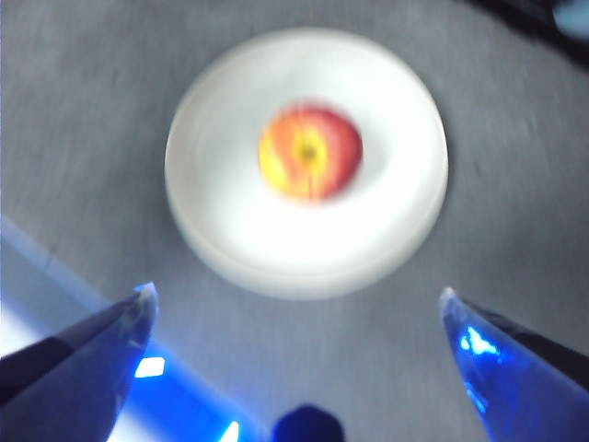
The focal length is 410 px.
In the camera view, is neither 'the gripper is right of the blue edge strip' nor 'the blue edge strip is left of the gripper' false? Yes.
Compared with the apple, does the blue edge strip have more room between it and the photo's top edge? Yes.
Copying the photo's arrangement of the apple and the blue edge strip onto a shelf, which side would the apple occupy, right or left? Right.
